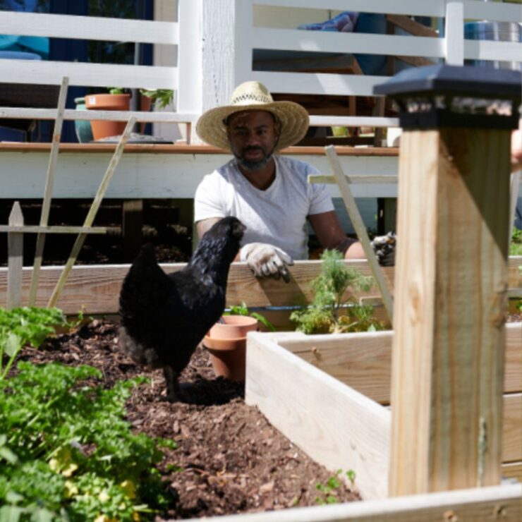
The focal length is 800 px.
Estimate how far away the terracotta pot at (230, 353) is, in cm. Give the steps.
Endpoints: (240, 315), (224, 378)
Physical size ≈ 27.7 cm
Apparent size = √((240 - 224)² + (378 - 315)²) = 65 px
Depth = focal length × physical size / apparent size = 800 × 27.7 / 65 = 340.9 cm
